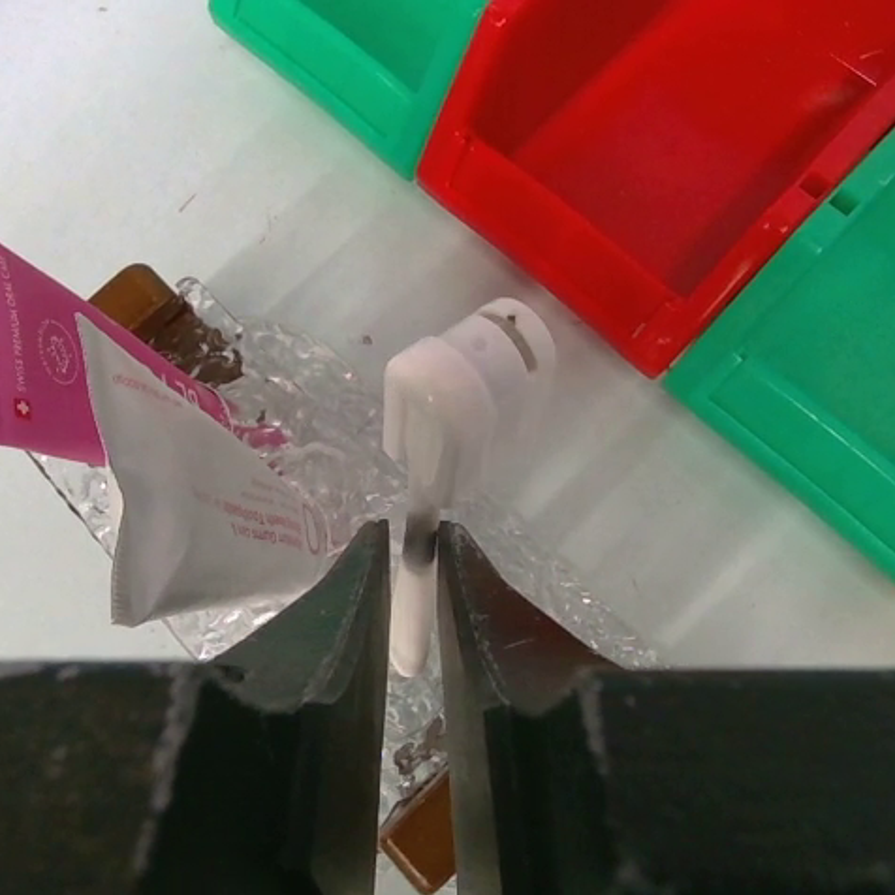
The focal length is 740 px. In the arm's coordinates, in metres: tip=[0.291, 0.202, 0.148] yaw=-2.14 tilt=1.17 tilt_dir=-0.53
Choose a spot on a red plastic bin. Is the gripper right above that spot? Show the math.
Red plastic bin: at (638, 145)
Going straight down, the gripper lands at: (444, 598)
Gap right in the picture ≈ 0.085 m
Gap up in the picture ≈ 0.188 m
Picture right, in the arm's axes = (cos(yaw), sin(yaw)) = (cos(-2.14), sin(-2.14)) = (-0.539, -0.842)
Picture up, in the arm's axes = (-sin(yaw), cos(yaw)) = (0.842, -0.539)
Move = gap right × picture right + gap up × picture up = 0.085 × (-0.539, -0.842) + 0.188 × (0.842, -0.539) = (0.112, -0.173) m
New position = tip + move = (0.291, 0.202) + (0.112, -0.173) = (0.403, 0.029) m
Distance to move = √(0.112² + (-0.173)²) = 0.206 m
Lined up (within 0.02 m)? 0.206 ≥ 0.02, so no
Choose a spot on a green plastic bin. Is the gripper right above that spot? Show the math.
Green plastic bin: at (854, 371)
Going straight down, the gripper lands at: (444, 598)
Gap right in the picture ≈ 0.161 m
Gap up in the picture ≈ 0.085 m
Picture right, in the arm's axes = (cos(yaw), sin(yaw)) = (cos(-2.14), sin(-2.14)) = (-0.539, -0.842)
Picture up, in the arm's axes = (-sin(yaw), cos(yaw)) = (0.842, -0.539)
Move = gap right × picture right + gap up × picture up = 0.161 × (-0.539, -0.842) + 0.085 × (0.842, -0.539) = (-0.015, -0.181) m
New position = tip + move = (0.291, 0.202) + (-0.015, -0.181) = (0.276, 0.021) m
Distance to move = √((-0.015)² + (-0.181)²) = 0.182 m
Lined up (within 0.02 m)? 0.182 ≥ 0.02, so no
